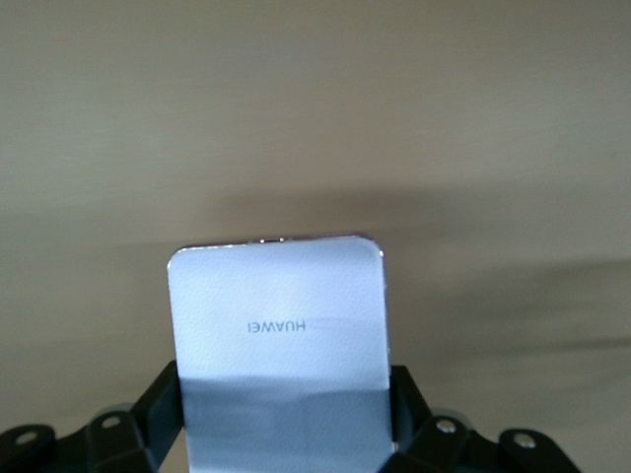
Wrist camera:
Of the phone at pixel (x=276, y=305) and the surface at (x=35, y=273), the one nearer the lens is the phone at pixel (x=276, y=305).
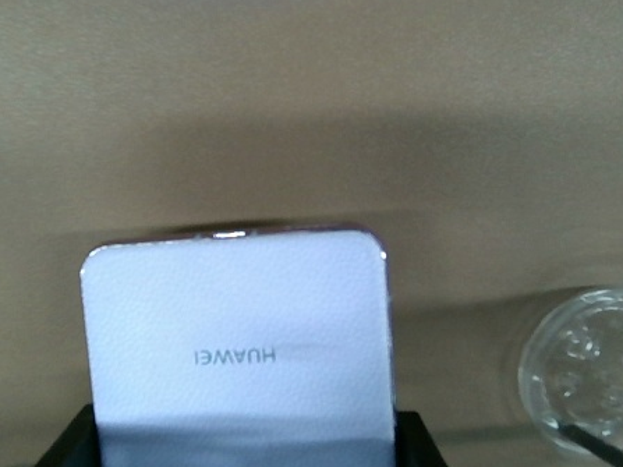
Of the phone at pixel (x=237, y=354) and the surface at (x=498, y=418), the one nearer the lens is the phone at pixel (x=237, y=354).
